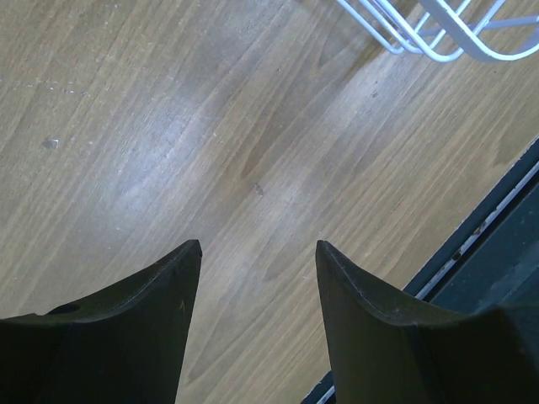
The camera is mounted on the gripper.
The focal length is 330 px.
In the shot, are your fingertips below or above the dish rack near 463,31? Below.
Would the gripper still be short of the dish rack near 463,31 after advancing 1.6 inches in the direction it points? Yes.
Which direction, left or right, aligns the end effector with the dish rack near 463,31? Right.
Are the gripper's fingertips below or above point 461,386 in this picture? Above.
